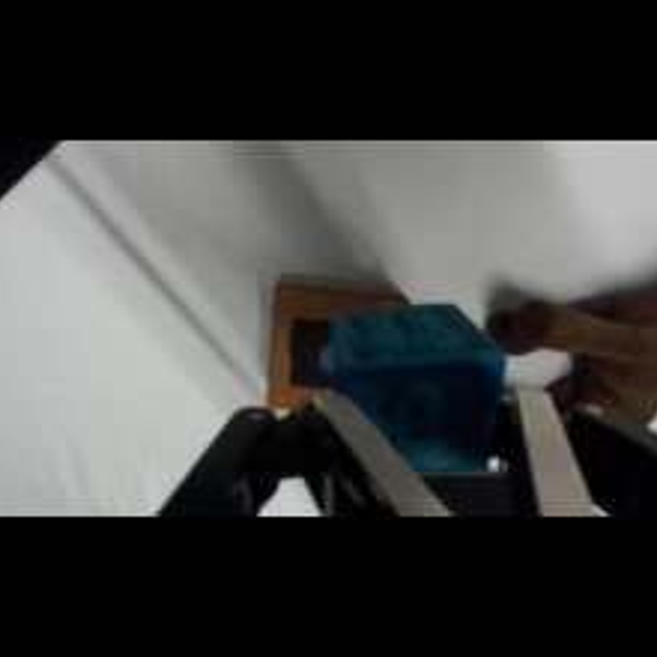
camera to pixel (103, 386) distance pls
I need it in metres.
Answer:
about 0.28 m
Give me the range from the camera to the wooden block seen at (303, 341). I need it in metres.
Answer:
about 0.24 m
What's the camera's distance to pixel (592, 270) in metres?
Answer:
about 0.27 m
Give an estimate of the distance between pixel (31, 255) and the wooden block seen at (303, 341). I need it in metres.
Answer:
about 0.20 m
Say how far pixel (34, 267) is from pixel (103, 386). I need it in metres.
Answer:
about 0.10 m
